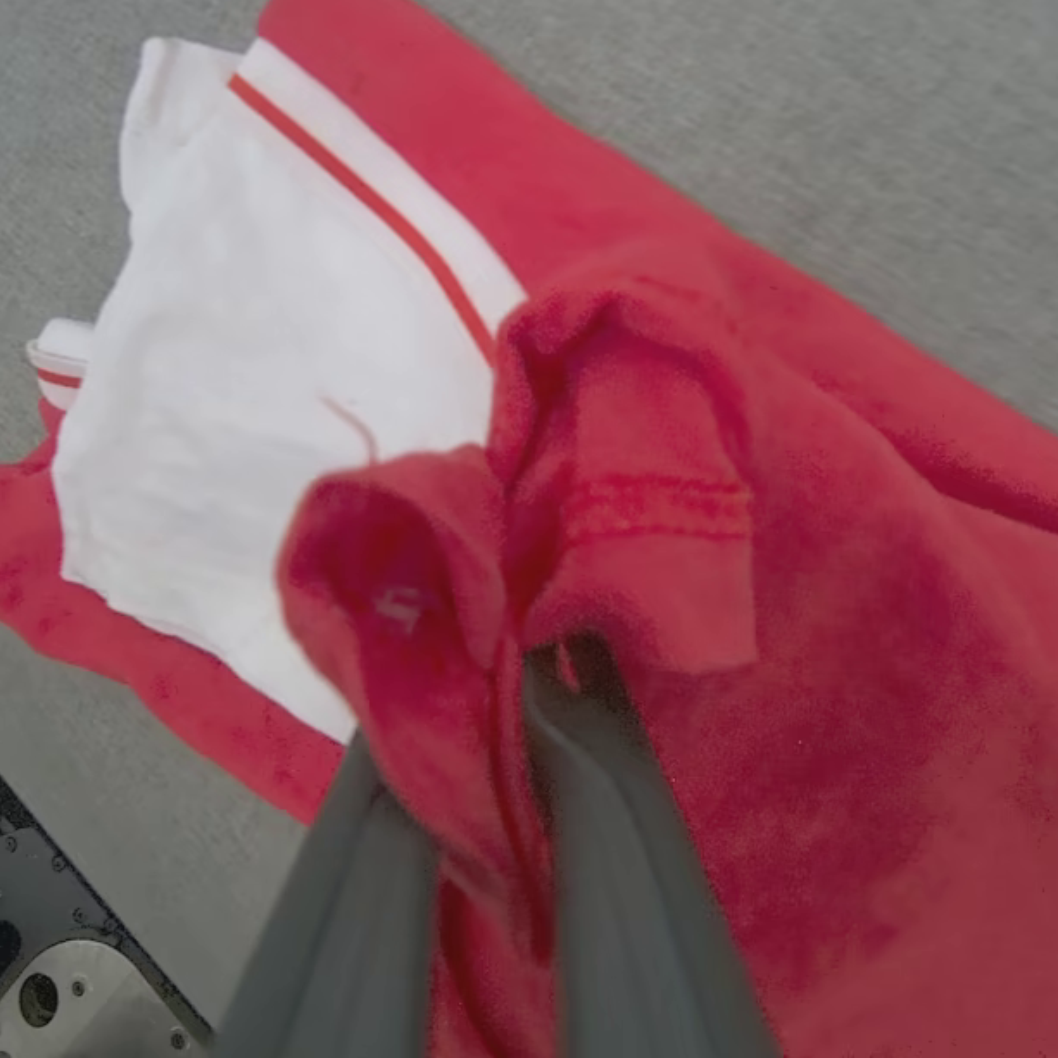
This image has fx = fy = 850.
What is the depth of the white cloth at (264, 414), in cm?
19.1
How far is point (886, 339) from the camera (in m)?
0.160
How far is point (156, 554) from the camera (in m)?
0.196
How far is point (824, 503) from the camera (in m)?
0.138
